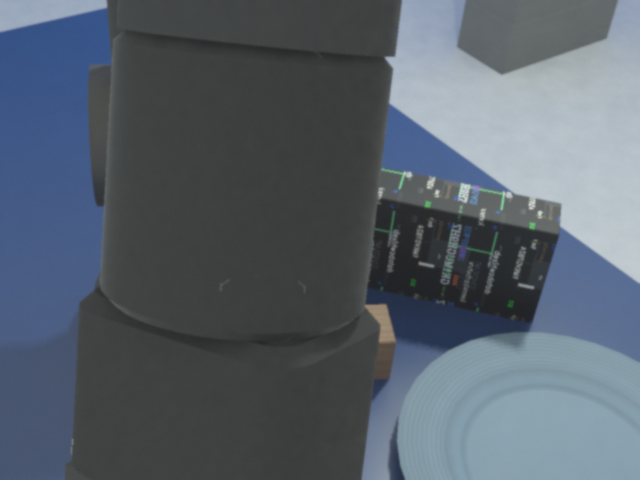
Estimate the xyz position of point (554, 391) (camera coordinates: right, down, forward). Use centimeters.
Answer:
(17.4, 11.2, 69.2)

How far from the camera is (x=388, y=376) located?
2.268 ft

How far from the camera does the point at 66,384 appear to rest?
667 mm

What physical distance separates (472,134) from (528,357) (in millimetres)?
2001

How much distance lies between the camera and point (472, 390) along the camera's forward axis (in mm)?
680

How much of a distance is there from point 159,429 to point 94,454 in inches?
0.99

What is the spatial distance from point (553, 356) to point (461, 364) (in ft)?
0.242

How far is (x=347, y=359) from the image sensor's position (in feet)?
0.788

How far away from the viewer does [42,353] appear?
688mm

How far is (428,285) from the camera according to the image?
0.752m

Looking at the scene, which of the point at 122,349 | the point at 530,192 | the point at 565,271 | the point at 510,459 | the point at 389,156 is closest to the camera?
the point at 122,349

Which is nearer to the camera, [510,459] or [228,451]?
[228,451]

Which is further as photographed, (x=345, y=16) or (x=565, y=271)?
(x=565, y=271)

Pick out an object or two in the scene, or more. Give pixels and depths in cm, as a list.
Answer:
- box (462, 244): 71.9 cm

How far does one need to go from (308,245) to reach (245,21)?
0.053 m

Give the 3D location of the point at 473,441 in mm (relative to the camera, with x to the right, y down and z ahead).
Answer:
(107, 140, 650)

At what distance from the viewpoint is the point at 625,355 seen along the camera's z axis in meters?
0.732

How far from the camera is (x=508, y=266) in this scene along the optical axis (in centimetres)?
72.1
